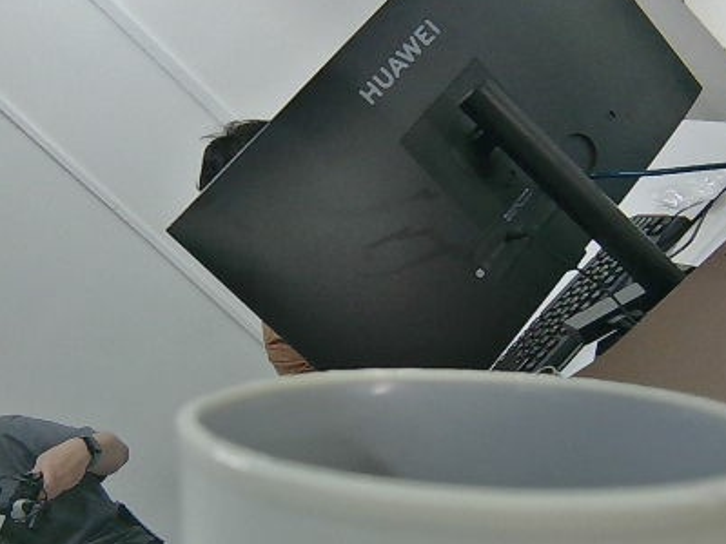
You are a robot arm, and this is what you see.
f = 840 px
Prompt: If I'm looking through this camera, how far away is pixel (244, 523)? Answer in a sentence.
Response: In camera coordinates, pixel (244, 523) has a depth of 10.3 centimeters.

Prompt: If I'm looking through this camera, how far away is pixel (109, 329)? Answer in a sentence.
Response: In camera coordinates, pixel (109, 329) has a depth of 264.4 centimeters.

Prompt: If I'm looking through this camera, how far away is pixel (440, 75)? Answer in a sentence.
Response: In camera coordinates, pixel (440, 75) has a depth of 82.3 centimeters.

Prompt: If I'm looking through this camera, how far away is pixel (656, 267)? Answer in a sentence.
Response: In camera coordinates, pixel (656, 267) has a depth of 77.3 centimeters.

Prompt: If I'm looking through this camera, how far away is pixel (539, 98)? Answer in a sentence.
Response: In camera coordinates, pixel (539, 98) has a depth of 86.0 centimeters.

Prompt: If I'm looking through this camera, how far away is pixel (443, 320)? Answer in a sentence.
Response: In camera coordinates, pixel (443, 320) has a depth of 80.9 centimeters.

